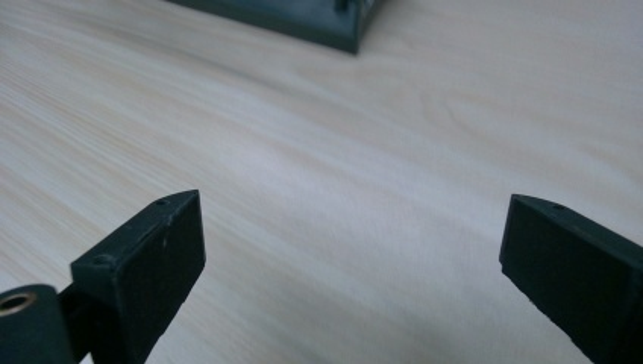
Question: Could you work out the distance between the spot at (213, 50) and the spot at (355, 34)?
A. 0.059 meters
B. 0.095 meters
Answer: B

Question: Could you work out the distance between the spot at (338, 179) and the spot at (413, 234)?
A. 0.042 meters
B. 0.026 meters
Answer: A

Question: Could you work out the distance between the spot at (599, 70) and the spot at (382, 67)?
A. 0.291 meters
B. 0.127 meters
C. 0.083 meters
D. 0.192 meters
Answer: B

